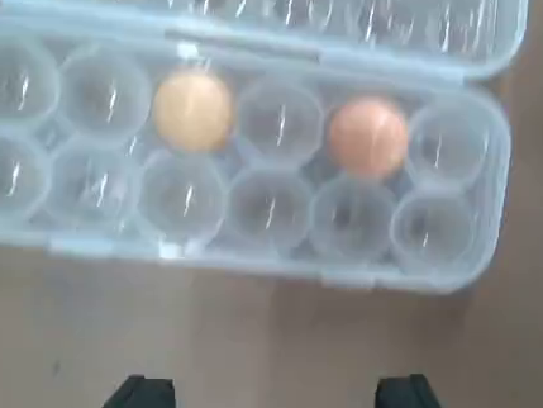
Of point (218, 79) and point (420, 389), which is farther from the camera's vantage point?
point (218, 79)

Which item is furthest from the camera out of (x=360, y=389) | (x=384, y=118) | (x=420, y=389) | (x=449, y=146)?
(x=360, y=389)

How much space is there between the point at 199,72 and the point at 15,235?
125 mm

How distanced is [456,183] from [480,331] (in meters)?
0.102

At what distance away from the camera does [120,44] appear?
0.264m

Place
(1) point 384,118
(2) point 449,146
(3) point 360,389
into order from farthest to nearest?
(3) point 360,389 → (2) point 449,146 → (1) point 384,118

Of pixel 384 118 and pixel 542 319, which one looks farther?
pixel 542 319

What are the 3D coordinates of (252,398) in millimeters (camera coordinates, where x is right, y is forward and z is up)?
(-12, 299, -121)

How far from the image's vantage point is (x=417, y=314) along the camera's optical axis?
0.985ft

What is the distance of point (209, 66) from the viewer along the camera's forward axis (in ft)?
0.872

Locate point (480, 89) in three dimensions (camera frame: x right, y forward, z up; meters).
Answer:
(0.127, 0.293, 0.070)

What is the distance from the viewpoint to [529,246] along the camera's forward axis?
0.300 meters

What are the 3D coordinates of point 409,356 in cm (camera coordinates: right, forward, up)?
(8.8, 30.1, -9.7)

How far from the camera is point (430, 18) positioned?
0.278 meters

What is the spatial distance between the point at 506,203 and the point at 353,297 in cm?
11.3

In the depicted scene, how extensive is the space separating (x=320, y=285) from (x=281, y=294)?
0.081 feet

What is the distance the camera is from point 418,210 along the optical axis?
27.8cm

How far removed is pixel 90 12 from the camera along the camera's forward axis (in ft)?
0.857

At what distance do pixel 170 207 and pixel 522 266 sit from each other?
0.221m

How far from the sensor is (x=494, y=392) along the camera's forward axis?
0.305m

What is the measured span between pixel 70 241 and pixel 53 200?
2.6 centimetres

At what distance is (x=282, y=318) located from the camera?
0.297m

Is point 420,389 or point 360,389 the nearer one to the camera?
point 420,389
